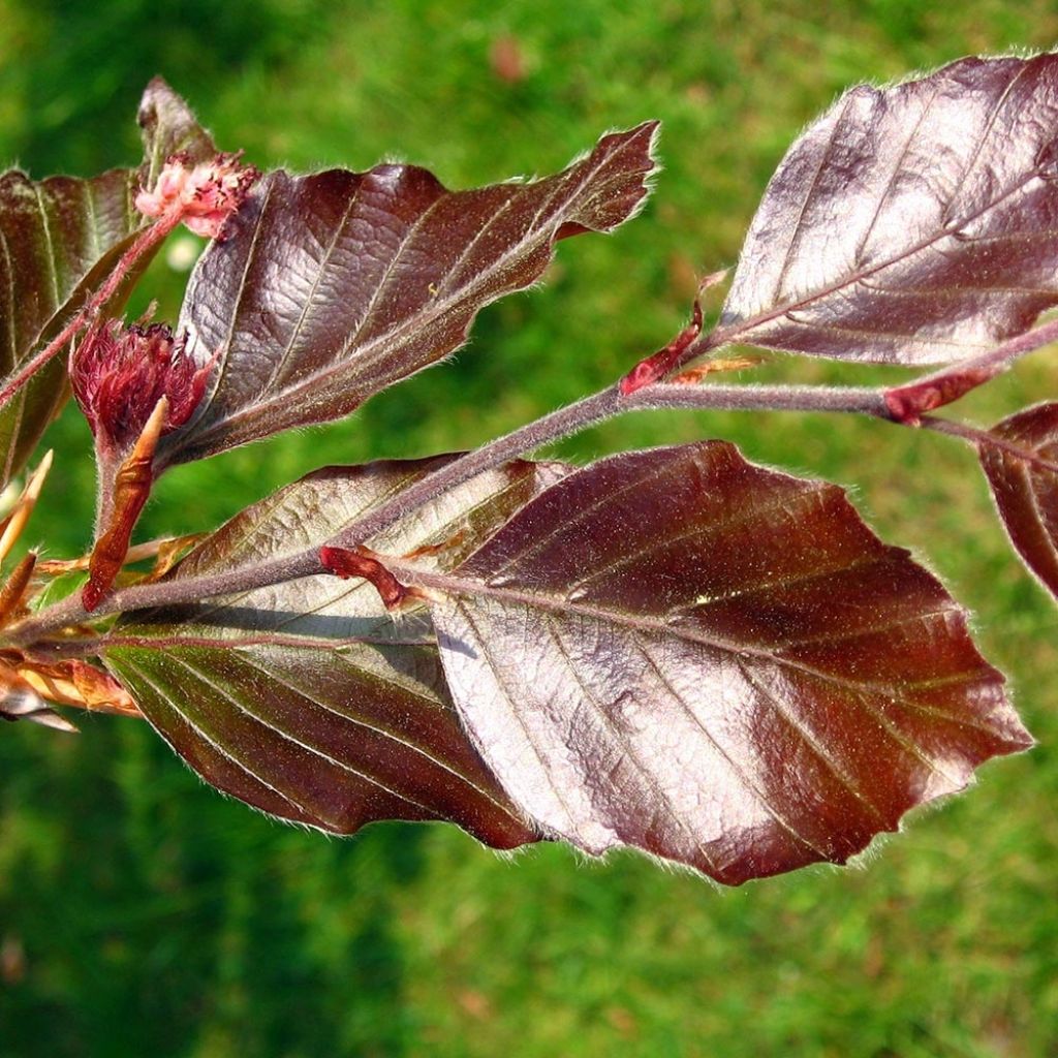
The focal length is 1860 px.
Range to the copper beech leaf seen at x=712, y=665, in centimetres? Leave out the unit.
17.4
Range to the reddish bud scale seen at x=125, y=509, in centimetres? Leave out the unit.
17.5
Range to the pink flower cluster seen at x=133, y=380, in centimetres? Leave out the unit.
17.7
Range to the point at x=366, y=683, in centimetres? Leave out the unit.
18.5
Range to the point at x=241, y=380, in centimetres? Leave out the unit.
19.3
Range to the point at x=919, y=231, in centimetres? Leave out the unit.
17.7
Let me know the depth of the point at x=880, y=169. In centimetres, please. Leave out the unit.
17.8
